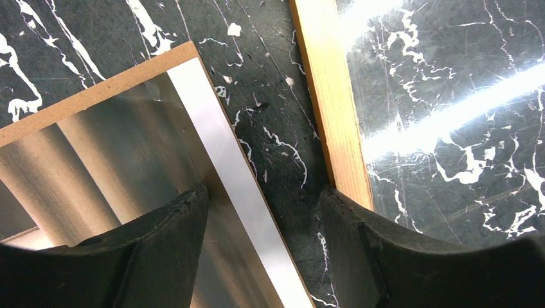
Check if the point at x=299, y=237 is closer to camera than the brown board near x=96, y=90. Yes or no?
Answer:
no
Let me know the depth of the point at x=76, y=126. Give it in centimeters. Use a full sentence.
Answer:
In camera coordinates, the point at x=76, y=126 has a depth of 14.2 centimeters.
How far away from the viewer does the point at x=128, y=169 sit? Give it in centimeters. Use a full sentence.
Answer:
The point at x=128, y=169 sits 14.8 centimeters from the camera.
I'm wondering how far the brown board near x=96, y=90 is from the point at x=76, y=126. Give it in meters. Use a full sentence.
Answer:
The point at x=76, y=126 and the brown board near x=96, y=90 are 0.022 meters apart.
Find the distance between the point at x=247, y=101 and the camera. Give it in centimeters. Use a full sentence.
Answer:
Looking through the camera, the point at x=247, y=101 is about 14.2 centimeters away.
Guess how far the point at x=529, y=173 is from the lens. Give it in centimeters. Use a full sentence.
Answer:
Looking through the camera, the point at x=529, y=173 is about 15.2 centimeters away.
